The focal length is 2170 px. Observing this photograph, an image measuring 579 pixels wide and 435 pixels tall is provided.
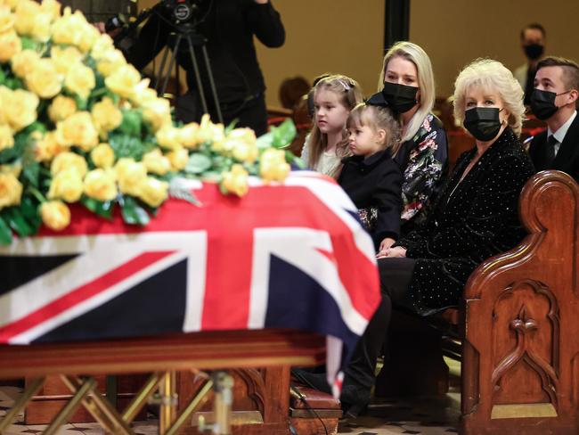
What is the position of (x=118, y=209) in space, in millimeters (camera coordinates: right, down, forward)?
(-346, -17, 4395)

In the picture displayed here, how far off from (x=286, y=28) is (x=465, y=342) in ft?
50.1

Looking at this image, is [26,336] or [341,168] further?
[341,168]

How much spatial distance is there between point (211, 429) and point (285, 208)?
55 centimetres

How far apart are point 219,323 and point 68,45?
0.72 meters

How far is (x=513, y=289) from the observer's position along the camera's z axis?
765cm

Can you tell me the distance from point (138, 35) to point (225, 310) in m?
4.36

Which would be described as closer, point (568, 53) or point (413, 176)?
point (413, 176)

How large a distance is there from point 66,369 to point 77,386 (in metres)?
0.35

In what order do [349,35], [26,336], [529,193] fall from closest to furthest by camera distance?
[26,336], [529,193], [349,35]

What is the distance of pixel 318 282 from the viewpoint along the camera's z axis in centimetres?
451

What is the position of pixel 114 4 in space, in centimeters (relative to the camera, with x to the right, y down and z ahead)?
(-77, -93, 949)

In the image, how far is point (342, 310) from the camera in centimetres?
456

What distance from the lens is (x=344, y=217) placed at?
464 cm

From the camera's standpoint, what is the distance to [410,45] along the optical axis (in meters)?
9.19

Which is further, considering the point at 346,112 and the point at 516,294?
the point at 346,112

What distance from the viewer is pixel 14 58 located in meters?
4.39

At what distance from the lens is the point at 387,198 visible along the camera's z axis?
868 cm

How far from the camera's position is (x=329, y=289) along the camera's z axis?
450 cm

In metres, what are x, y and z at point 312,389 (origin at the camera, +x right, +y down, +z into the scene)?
(0.08, 0.63, 7.99)

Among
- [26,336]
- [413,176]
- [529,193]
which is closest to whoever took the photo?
[26,336]

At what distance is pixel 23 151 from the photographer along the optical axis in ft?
14.1

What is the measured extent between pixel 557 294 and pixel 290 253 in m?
3.38
